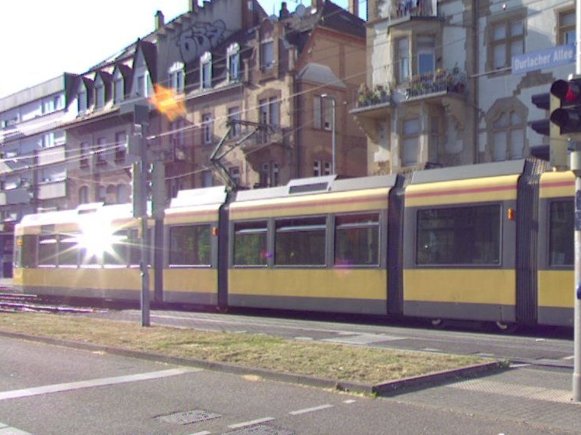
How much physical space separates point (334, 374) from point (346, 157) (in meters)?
36.6

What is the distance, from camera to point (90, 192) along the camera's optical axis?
62105mm

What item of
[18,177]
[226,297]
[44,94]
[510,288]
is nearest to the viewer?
[510,288]

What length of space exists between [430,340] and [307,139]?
29730 millimetres

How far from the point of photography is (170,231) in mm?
23761

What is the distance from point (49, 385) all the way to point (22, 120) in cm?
6699

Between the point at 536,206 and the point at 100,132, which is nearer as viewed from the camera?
the point at 536,206

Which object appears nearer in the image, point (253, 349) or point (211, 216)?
point (253, 349)

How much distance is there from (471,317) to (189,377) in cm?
639

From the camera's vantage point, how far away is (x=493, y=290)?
14170 millimetres

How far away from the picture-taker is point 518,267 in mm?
13759

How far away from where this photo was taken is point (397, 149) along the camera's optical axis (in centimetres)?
3470

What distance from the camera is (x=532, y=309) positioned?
13442 millimetres

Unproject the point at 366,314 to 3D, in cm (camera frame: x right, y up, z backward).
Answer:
(167, -206, -1693)

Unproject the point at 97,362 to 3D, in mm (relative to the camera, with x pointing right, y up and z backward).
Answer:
(-2778, -2114, -12075)

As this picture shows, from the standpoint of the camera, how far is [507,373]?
915cm

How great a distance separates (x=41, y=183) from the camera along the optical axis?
230 feet

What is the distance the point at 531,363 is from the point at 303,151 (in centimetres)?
3305

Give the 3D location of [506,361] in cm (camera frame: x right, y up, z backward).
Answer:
(277, -180, -959)

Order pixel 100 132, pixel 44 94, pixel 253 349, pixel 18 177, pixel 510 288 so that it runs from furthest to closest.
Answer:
pixel 18 177
pixel 44 94
pixel 100 132
pixel 510 288
pixel 253 349

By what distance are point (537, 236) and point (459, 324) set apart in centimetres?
262

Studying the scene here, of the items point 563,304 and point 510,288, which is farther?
point 510,288

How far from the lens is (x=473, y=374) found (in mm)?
9151
